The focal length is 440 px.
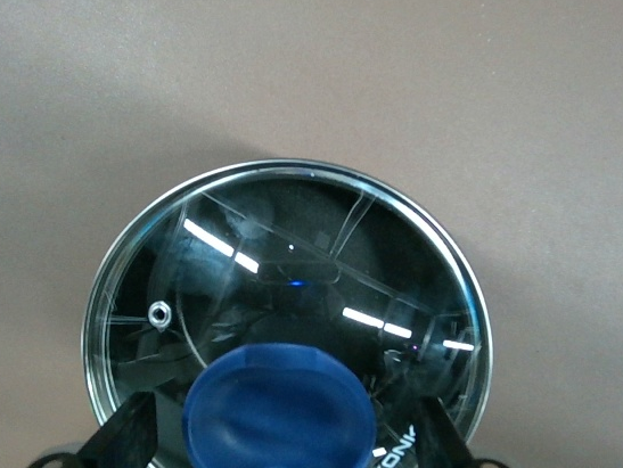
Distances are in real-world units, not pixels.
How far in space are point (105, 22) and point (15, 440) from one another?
26.9 cm

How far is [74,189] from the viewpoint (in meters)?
0.261

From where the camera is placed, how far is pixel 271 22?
0.804 ft

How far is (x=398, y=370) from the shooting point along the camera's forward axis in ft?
0.729

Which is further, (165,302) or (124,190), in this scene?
(124,190)

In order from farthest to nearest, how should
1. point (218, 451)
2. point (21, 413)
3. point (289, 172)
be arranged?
1. point (21, 413)
2. point (289, 172)
3. point (218, 451)

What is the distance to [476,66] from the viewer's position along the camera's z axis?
0.245m

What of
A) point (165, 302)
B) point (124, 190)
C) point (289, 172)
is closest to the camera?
point (289, 172)

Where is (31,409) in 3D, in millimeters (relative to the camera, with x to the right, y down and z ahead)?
(-183, 114, 281)

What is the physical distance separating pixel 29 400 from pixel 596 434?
14.40 inches

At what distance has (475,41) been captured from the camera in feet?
0.798

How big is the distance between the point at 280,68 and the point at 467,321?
0.165 meters

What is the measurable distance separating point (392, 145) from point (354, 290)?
0.279 ft

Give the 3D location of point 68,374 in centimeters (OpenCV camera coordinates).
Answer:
(-15.5, 9.0, 27.7)

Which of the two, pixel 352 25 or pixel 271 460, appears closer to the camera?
pixel 271 460

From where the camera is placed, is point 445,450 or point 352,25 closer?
point 445,450

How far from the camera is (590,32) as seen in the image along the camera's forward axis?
0.790ft

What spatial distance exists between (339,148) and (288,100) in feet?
0.128

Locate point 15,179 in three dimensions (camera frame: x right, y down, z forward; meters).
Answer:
(-0.175, -0.032, 0.261)

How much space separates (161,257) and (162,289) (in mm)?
18

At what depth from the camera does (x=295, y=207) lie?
0.743 ft

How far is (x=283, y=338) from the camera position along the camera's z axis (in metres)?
0.235

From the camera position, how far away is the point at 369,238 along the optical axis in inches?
9.20
